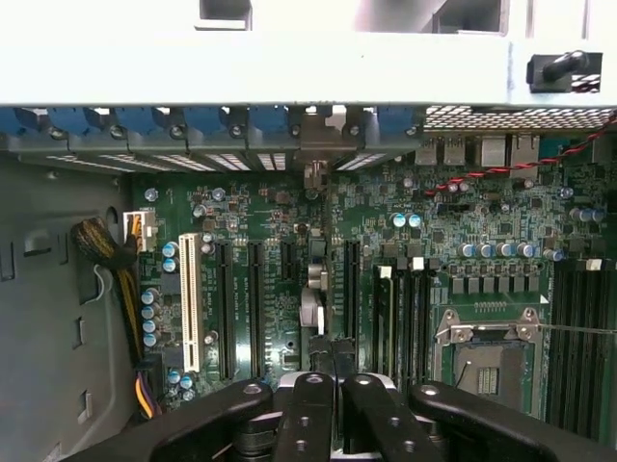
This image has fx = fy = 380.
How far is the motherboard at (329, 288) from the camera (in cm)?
25.4
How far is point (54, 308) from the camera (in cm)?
16.6
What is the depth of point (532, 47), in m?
0.09
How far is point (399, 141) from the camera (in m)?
0.13
